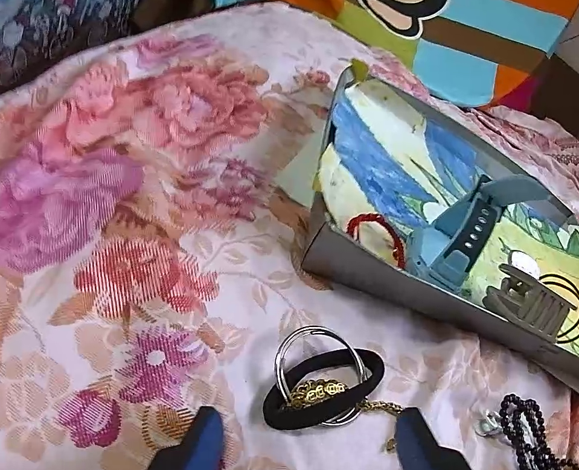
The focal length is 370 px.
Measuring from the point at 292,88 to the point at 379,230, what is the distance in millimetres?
179

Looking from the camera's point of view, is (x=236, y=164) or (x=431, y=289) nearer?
(x=431, y=289)

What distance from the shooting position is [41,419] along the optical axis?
0.307 feet

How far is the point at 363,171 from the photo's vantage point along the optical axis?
0.269 meters

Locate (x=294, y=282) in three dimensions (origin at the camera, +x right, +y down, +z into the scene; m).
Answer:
(0.002, 0.024, 0.188)

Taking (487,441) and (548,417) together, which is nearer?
(487,441)

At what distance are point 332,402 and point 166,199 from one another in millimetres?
130

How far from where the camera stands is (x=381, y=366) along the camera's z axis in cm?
16.5

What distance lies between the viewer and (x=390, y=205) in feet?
0.878

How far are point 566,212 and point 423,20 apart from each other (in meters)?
1.071

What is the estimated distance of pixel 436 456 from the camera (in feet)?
0.251

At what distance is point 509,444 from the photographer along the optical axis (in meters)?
0.169

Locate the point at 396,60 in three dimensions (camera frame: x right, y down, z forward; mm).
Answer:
(166, -296, 548)

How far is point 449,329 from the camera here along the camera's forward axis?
0.204 meters

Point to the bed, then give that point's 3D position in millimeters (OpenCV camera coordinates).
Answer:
(44, 263), at (-105, 6, 135)

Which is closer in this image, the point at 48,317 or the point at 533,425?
the point at 48,317

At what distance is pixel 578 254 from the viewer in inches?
13.79

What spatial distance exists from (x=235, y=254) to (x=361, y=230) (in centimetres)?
8.0
